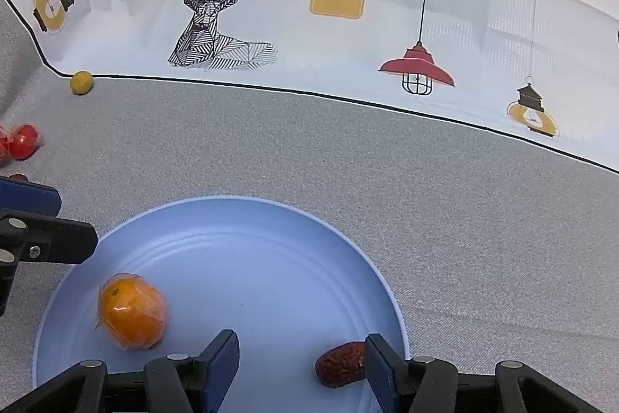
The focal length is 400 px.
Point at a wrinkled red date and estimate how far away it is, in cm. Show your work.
Position in the image: (338, 367)
Edge pixels: (336, 347), (349, 384)
Apparent span = √((349 − 336)² + (384 − 347)²) = 39 px
Real span ≈ 2.0 cm
Distance from the camera = focal length × real span / apparent span = 400 × 2.0 / 39 = 20.5 cm
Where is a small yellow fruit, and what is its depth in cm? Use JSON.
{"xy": [83, 80], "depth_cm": 34.3}
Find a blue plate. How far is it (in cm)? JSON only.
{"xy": [262, 269], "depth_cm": 23.4}
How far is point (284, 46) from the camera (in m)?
0.393
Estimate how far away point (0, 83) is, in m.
0.304
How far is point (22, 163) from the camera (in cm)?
29.2
